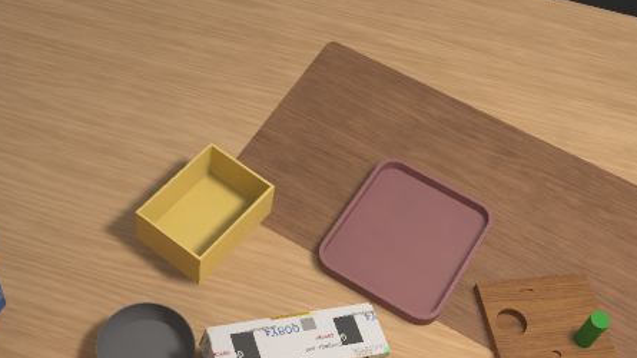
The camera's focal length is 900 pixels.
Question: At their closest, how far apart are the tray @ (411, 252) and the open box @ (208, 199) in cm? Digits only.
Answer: 8

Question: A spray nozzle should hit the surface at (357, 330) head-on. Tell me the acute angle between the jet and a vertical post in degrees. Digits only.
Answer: 9

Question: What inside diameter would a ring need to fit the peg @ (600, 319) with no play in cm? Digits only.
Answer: 2

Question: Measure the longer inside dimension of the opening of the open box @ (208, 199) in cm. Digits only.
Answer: 14

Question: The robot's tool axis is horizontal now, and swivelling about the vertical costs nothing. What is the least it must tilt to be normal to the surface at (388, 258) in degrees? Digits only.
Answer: 90

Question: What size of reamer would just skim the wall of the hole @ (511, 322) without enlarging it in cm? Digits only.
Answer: 4

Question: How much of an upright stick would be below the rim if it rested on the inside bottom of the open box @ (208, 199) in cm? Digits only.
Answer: 6

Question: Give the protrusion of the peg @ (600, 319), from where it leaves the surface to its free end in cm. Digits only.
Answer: 5

